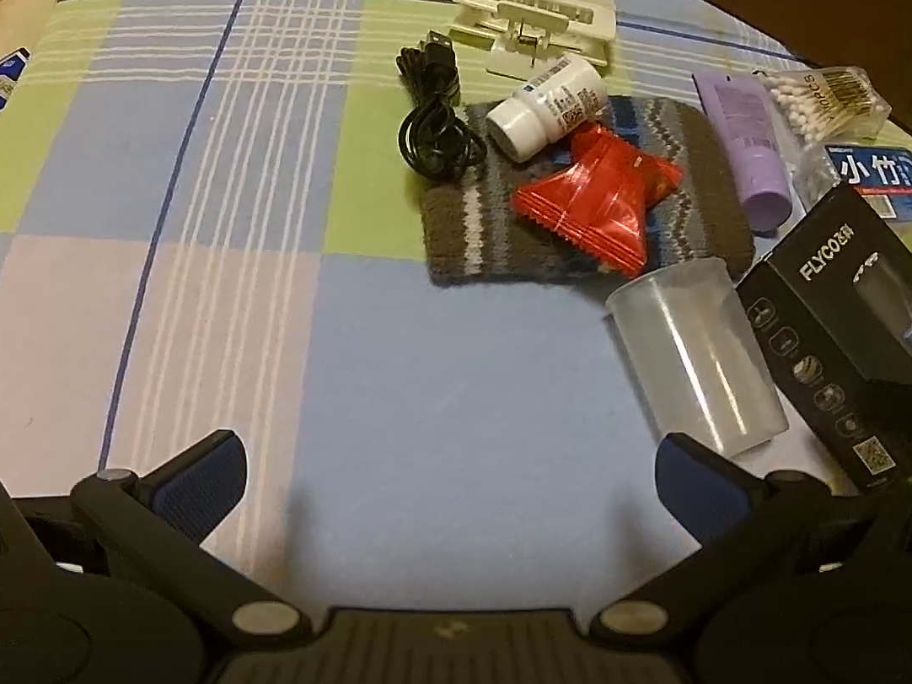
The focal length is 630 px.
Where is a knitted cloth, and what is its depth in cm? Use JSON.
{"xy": [479, 239], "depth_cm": 23.4}
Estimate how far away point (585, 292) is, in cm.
25.1
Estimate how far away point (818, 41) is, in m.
0.329
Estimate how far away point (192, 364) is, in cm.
22.1
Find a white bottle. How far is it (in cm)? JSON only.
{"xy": [568, 94], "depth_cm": 23.9}
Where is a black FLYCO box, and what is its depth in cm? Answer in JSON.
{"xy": [844, 310], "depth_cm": 20.8}
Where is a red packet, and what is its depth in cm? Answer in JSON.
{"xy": [596, 204], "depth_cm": 21.8}
